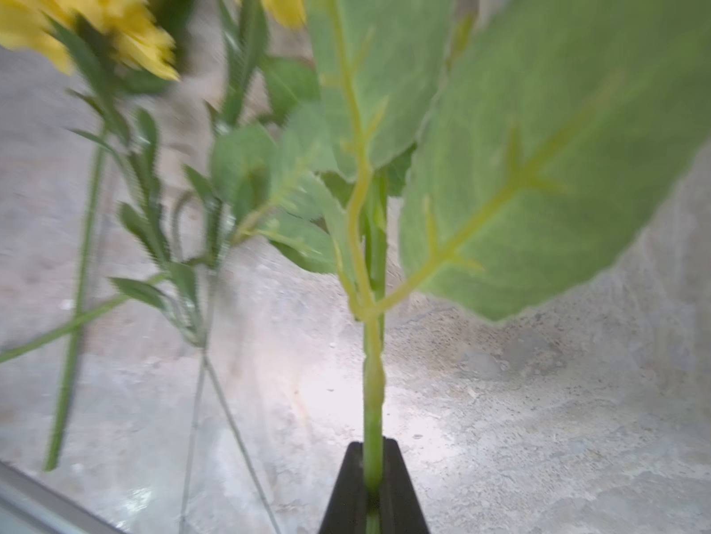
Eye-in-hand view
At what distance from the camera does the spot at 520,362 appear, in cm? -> 15.7 cm.
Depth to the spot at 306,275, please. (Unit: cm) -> Approximately 18.6 cm.
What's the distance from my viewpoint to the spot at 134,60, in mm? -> 188 mm, roughly.
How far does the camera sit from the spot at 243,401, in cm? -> The depth is 19.6 cm.
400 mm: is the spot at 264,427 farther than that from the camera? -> no
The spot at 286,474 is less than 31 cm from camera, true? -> yes
